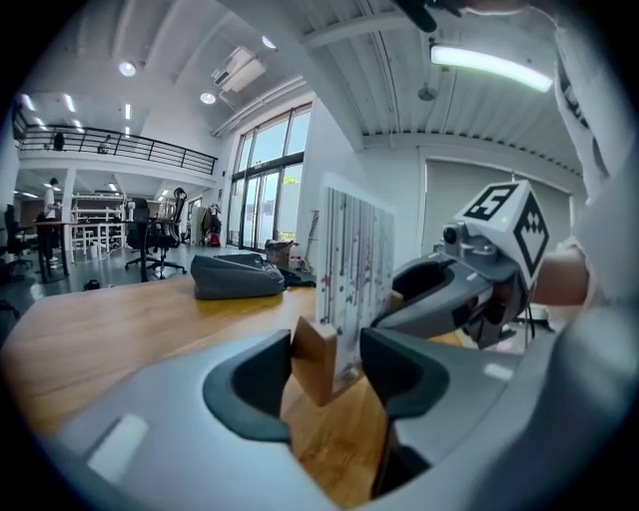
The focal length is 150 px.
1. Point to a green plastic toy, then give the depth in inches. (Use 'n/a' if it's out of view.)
n/a
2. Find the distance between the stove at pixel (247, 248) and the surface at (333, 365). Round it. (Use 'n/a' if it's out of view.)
n/a
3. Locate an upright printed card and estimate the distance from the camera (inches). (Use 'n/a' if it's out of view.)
(354, 274), 4 inches
